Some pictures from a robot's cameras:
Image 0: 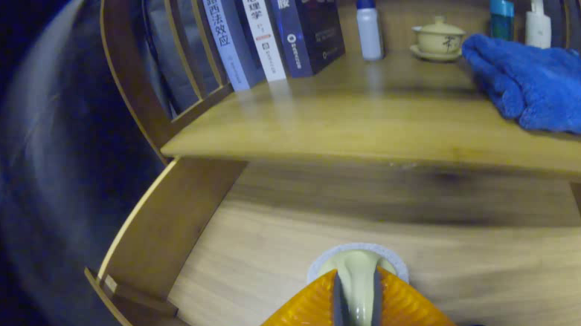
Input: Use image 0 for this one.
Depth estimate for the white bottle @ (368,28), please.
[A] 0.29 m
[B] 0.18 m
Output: A
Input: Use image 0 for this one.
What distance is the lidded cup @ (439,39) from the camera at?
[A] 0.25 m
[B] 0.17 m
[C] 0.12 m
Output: A
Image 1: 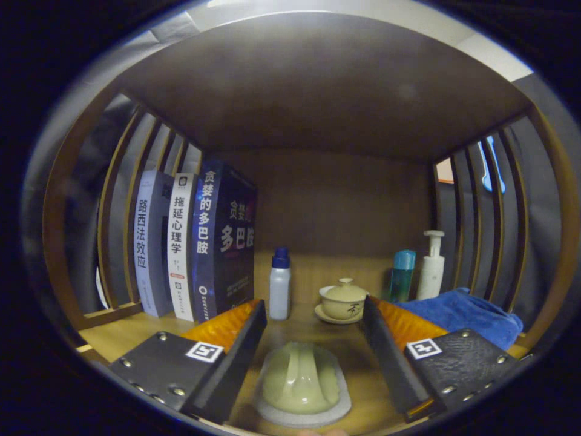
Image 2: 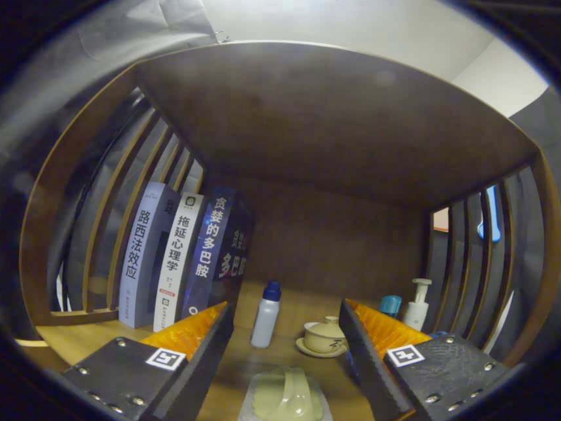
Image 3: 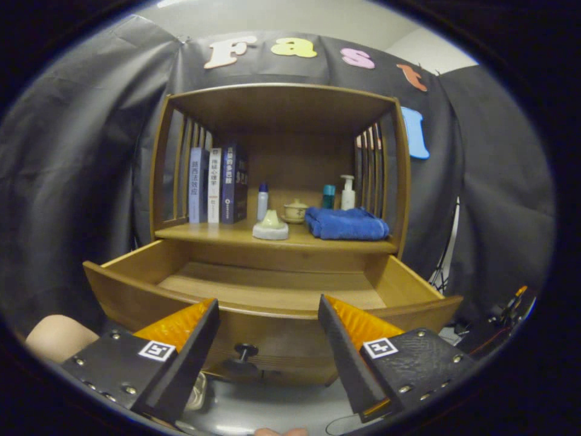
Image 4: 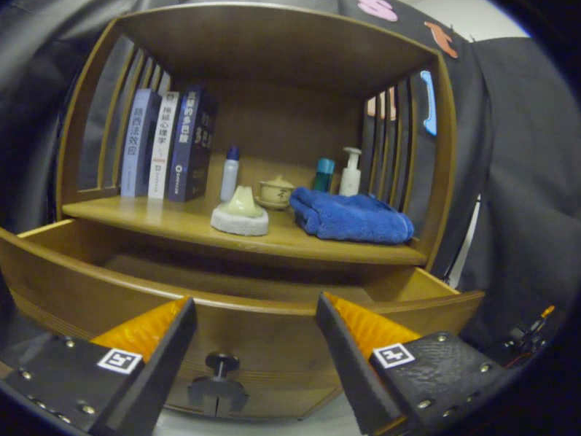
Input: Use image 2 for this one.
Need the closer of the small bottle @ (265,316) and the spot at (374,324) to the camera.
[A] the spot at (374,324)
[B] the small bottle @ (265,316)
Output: A
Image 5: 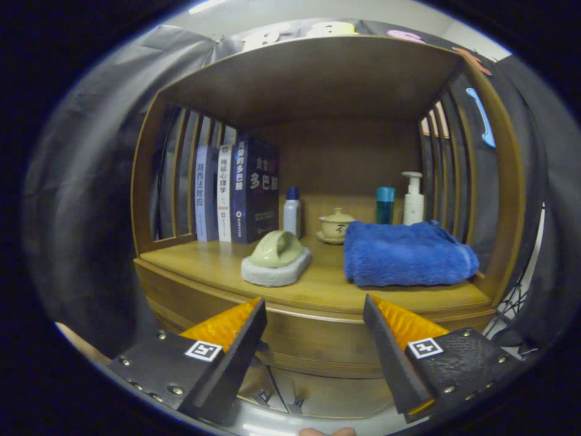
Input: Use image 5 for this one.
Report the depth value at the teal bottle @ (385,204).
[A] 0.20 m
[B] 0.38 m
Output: B
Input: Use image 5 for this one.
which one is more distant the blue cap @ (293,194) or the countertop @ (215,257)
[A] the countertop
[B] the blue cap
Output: B
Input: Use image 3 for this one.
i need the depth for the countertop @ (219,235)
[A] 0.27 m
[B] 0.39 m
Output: B
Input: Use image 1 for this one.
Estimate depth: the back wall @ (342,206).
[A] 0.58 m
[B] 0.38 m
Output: B
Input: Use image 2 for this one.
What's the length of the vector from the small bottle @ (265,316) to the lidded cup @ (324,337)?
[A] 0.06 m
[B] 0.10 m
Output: B
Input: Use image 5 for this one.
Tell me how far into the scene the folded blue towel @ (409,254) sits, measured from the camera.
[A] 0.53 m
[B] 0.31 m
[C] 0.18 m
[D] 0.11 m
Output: C
